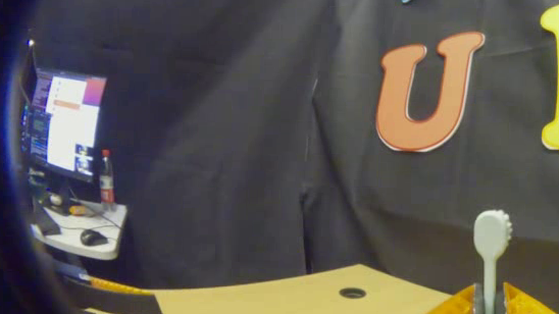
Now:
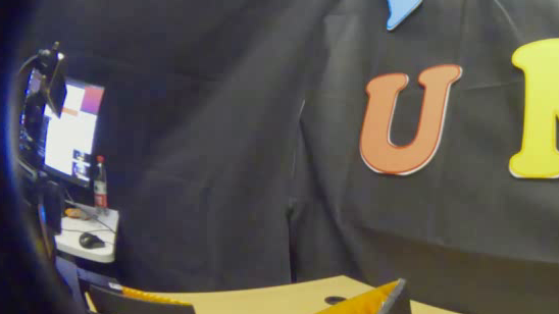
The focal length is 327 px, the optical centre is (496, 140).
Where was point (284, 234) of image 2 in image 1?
[298, 223]
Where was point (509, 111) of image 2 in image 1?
[539, 77]
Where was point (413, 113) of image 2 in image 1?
[433, 85]
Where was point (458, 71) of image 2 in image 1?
[481, 38]
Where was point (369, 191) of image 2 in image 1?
[387, 171]
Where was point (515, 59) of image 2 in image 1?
[544, 22]
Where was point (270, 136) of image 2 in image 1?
[281, 118]
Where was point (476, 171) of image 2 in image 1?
[505, 145]
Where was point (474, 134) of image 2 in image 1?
[501, 103]
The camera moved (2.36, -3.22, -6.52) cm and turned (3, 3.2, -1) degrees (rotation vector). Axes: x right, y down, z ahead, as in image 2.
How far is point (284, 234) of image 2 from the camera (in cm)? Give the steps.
Match in image 1: (298, 223)
Lens distortion: too large to triangulate
Estimated depth ≈ 91.9 cm
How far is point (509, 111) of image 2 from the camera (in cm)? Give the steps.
Match in image 1: (539, 77)
Lens distortion: too large to triangulate
Estimated depth ≈ 67.9 cm
